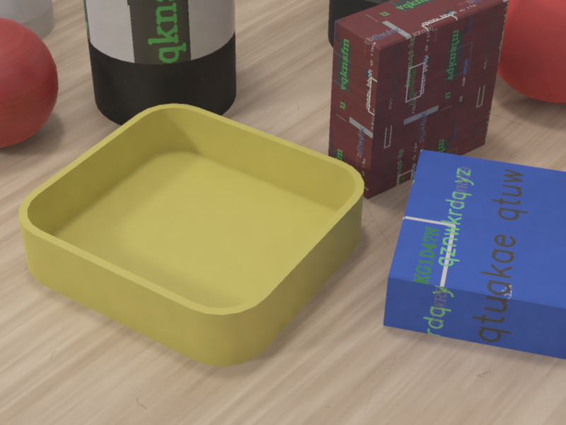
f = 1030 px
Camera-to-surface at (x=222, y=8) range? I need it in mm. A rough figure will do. 503 mm
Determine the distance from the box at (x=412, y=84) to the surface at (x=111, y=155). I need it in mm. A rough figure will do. 141 mm
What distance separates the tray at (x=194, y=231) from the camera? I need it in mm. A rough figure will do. 460 mm
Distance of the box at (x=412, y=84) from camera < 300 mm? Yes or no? no
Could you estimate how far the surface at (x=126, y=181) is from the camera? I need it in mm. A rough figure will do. 488 mm
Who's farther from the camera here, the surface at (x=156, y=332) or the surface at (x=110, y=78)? the surface at (x=110, y=78)
